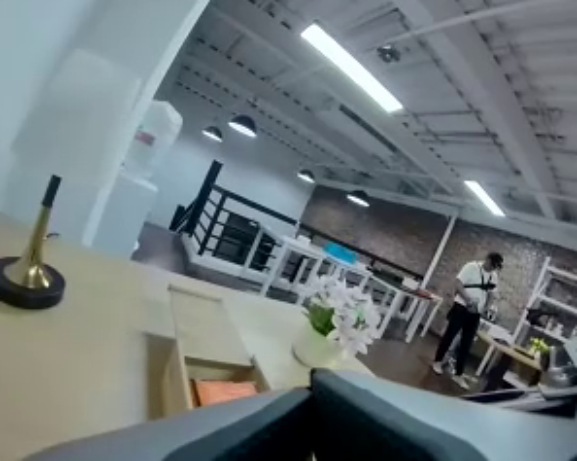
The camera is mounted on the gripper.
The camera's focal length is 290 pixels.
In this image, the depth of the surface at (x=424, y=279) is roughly 4.25 metres.
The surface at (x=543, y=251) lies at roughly 3.50 metres from the camera.
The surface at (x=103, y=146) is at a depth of 0.38 metres.
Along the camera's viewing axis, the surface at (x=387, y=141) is 4.23 metres out.
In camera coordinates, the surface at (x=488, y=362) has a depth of 3.30 metres.
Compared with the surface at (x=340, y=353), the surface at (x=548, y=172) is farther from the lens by 2.24 metres.
